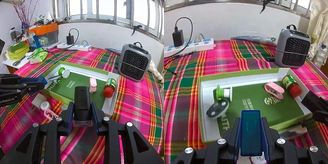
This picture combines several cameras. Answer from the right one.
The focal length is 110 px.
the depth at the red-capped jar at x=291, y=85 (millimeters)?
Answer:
247
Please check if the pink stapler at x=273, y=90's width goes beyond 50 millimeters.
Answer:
Nope.
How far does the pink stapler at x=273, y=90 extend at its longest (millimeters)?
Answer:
49
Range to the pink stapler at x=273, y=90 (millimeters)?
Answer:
248
